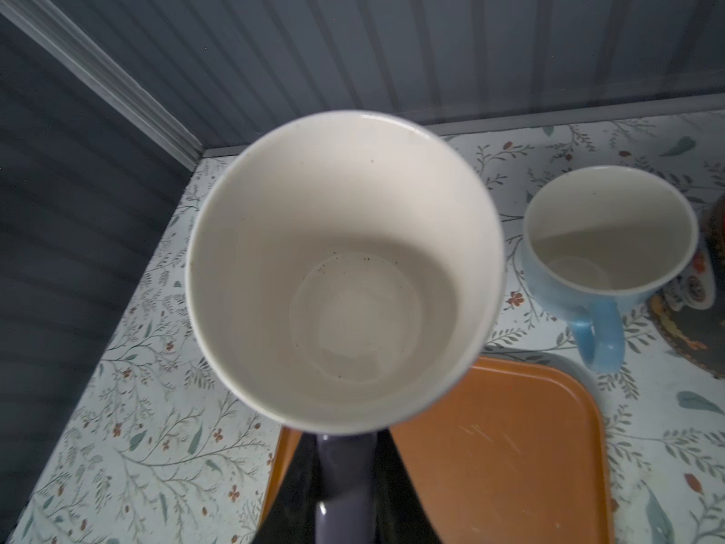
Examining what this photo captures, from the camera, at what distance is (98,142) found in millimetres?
523

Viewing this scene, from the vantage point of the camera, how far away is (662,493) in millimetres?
215

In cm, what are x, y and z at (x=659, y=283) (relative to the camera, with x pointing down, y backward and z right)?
(0.5, -16.9, 15.6)

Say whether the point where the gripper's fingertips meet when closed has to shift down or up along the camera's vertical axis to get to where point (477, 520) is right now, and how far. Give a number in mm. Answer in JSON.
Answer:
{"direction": "down", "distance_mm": 129}

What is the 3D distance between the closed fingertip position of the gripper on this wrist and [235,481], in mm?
316

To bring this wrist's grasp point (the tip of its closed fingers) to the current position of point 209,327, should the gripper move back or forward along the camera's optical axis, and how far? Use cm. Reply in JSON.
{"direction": "back", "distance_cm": 1.8}

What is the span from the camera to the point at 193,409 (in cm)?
38.7

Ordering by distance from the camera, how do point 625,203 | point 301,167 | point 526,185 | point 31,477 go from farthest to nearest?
point 31,477 > point 526,185 > point 625,203 > point 301,167

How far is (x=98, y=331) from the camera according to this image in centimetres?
55.9

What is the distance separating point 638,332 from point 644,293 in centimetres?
10.4

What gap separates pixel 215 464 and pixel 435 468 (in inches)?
9.86

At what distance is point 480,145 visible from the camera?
366mm

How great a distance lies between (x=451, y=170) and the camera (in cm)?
8.5

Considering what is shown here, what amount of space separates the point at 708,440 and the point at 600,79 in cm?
31.3

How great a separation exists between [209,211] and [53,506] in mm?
612

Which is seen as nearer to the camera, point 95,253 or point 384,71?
point 384,71

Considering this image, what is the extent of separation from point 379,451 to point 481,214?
6.0 centimetres

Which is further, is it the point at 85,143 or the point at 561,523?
the point at 85,143

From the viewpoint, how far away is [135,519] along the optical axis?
0.36 meters

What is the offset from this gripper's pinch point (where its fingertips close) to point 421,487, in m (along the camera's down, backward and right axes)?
(0.120, -0.166, 0.054)

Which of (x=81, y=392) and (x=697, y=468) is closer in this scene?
(x=697, y=468)

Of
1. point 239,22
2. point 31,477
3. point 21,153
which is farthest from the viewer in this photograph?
point 31,477

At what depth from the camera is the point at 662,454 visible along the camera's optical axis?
0.22 metres

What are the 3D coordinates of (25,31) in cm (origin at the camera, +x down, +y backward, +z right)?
(-34.0, -42.4, -50.7)

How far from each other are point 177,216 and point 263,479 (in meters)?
0.47

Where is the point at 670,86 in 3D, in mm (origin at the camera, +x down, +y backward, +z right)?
(-173, -315, 305)

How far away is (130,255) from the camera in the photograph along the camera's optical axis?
1.946ft
